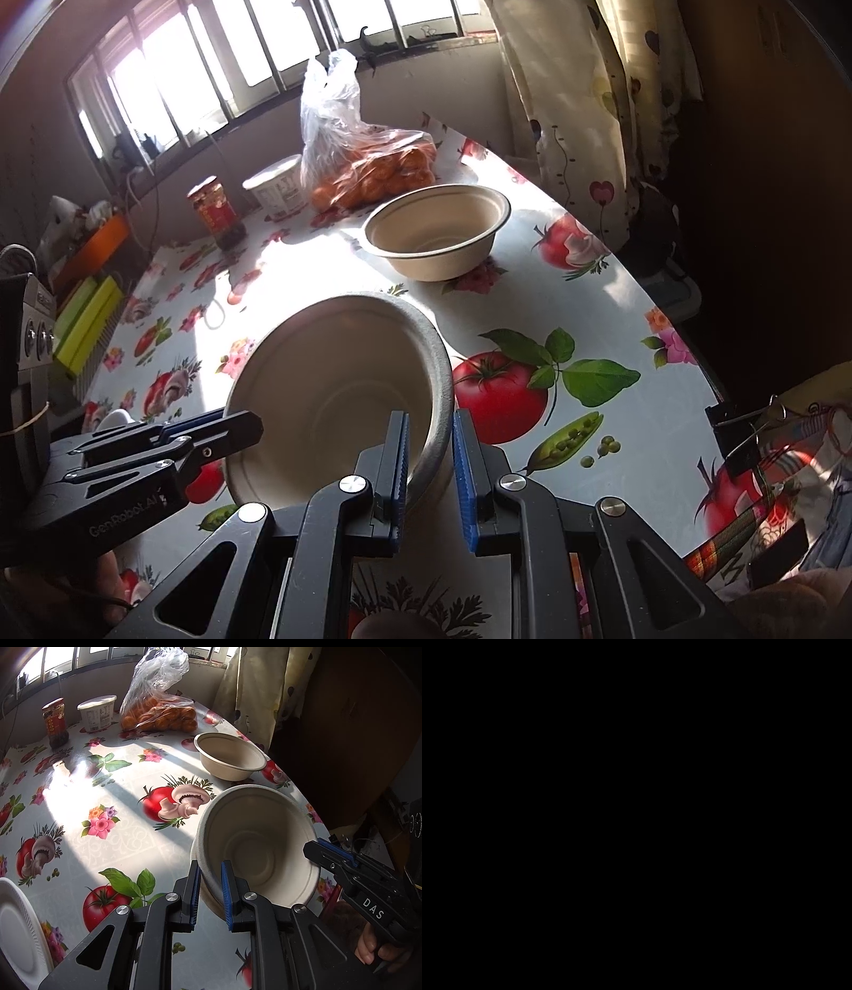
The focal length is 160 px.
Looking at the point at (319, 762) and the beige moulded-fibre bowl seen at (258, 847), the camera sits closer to the beige moulded-fibre bowl seen at (258, 847).
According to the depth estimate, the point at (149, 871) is 0.166 m from the camera.
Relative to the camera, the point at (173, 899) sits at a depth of 0.077 m.
